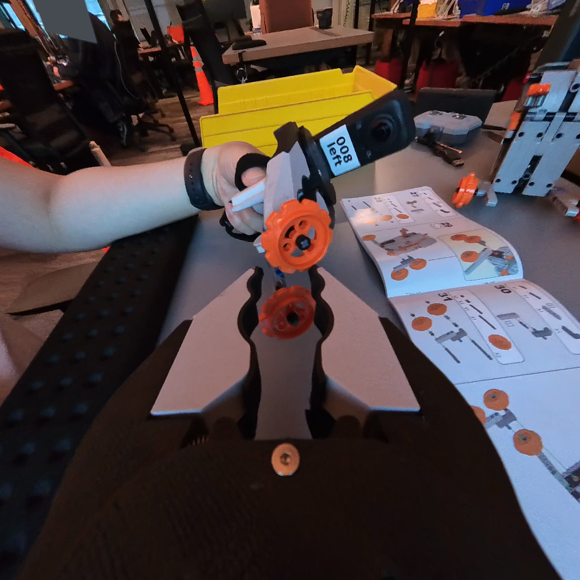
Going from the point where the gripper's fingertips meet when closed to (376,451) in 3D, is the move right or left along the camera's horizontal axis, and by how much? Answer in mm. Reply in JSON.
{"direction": "right", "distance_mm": 20}

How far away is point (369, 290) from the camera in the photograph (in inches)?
9.26

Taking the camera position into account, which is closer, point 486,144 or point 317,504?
point 317,504

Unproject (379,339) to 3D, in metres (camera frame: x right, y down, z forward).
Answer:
(0.031, 0.017, 0.084)

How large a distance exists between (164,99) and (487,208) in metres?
5.996

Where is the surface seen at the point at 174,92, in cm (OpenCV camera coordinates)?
(-224.3, -381.7, 471.2)

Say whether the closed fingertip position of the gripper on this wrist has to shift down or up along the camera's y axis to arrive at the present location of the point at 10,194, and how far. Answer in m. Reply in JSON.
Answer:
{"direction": "up", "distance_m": 0.091}

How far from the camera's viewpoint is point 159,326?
0.225m

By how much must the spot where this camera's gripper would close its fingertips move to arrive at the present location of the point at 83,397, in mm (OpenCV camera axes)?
(-145, 90, 20)

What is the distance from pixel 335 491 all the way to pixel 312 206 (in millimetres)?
111

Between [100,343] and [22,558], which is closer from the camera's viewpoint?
[22,558]

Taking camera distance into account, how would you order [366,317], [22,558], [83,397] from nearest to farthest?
1. [366,317]
2. [22,558]
3. [83,397]

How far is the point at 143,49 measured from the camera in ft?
14.106

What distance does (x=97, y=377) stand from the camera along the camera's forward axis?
0.184 meters

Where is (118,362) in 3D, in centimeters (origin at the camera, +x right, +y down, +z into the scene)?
(-13.5, 5.7, 19.1)

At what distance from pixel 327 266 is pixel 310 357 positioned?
10.7 centimetres

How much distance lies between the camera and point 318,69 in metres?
1.981

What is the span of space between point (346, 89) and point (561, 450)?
0.612 meters

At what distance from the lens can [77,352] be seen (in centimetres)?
19.9

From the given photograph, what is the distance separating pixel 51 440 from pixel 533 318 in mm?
352

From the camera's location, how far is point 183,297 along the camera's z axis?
257mm

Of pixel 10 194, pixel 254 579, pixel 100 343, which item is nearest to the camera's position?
pixel 254 579

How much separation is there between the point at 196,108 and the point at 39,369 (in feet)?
16.035

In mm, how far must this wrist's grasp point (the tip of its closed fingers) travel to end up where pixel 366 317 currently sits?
71

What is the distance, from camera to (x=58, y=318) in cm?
118.6

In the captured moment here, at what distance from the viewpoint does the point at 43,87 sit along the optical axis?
1704mm
